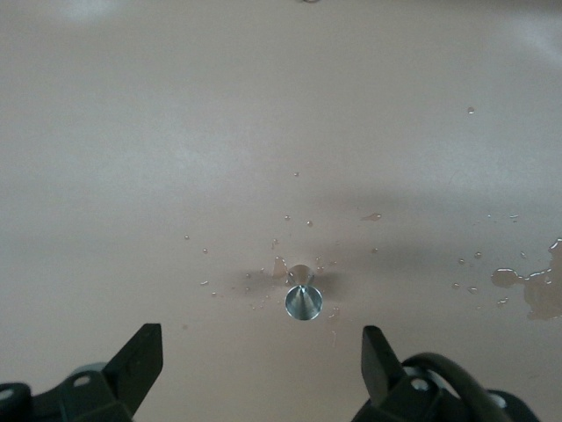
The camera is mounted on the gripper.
Q1. hmm, the small shiny metal cone cup at (303, 299)... left of my hand or right? Tell me briefly.
A1. Right.

Q2. how far till the fingertips are even with the small shiny metal cone cup at (303, 299)
I need it in centimeters. Tell me briefly.
A2. 27 centimetres in the pointing direction.

